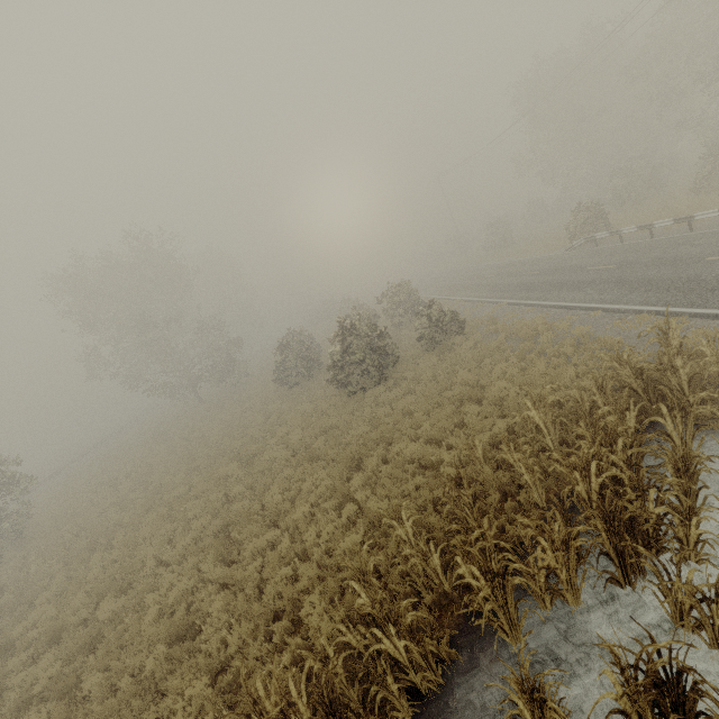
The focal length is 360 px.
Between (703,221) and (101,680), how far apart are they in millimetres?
28801

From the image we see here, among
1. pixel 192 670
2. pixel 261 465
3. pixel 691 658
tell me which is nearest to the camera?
pixel 691 658

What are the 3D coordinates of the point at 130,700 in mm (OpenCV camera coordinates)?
(-4255, 6346, 6691)

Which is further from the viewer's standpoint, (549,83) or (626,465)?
(549,83)

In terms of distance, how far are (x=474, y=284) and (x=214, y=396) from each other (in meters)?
28.7

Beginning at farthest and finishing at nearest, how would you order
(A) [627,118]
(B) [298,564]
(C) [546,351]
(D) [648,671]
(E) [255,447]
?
1. (A) [627,118]
2. (E) [255,447]
3. (C) [546,351]
4. (B) [298,564]
5. (D) [648,671]

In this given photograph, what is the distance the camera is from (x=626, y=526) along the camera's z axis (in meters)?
5.08

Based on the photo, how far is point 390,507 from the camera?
9.01m

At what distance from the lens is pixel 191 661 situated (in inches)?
278

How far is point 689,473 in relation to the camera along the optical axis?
5.91 metres

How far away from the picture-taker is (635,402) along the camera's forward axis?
802cm

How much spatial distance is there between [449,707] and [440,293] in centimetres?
3061

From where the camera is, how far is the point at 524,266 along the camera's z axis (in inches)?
1046

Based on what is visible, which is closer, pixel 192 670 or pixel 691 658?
pixel 691 658

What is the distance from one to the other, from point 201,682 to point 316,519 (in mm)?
4115

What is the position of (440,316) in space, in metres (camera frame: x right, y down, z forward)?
(4.20, -2.23, 18.53)

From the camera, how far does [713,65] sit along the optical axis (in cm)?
2369

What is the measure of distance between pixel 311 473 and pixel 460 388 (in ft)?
19.7

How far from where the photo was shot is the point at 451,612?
6148 mm

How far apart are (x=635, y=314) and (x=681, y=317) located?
71.9 inches

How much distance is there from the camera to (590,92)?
34.4m

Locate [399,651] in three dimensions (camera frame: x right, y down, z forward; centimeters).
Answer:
(55, 404, 498)

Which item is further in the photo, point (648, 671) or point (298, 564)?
point (298, 564)
